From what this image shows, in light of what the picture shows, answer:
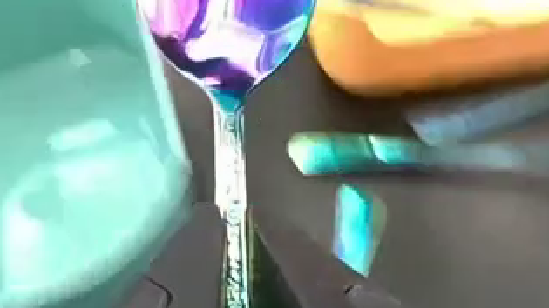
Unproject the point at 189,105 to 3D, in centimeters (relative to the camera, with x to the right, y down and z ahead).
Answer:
(-5.6, -3.2, 36.3)

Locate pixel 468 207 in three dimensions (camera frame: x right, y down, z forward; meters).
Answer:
(0.093, 0.026, 0.297)

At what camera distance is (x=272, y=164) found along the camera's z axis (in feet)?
1.071

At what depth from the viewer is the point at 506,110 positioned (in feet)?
1.081

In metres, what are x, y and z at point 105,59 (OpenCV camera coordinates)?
(-0.121, -0.068, 0.390)

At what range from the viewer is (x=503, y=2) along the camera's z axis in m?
0.378

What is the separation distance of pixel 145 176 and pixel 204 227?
241 mm

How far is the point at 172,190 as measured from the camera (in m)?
0.182

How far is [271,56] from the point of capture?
111 millimetres

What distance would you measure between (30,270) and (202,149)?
0.121 m

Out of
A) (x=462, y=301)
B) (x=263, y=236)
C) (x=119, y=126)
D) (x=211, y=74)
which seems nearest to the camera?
(x=263, y=236)

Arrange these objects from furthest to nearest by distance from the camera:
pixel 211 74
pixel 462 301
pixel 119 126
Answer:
pixel 119 126 → pixel 462 301 → pixel 211 74

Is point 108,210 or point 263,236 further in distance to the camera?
point 108,210

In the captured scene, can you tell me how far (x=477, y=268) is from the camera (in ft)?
0.909

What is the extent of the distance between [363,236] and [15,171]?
0.703 ft

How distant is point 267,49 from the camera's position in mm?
111

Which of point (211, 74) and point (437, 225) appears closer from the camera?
point (211, 74)

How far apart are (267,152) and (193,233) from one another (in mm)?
244

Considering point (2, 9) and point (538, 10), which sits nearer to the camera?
point (538, 10)

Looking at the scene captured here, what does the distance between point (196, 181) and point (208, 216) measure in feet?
0.749

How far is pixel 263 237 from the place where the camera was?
9.0cm

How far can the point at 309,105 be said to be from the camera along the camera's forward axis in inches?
13.81

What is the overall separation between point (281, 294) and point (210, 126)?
0.278 m
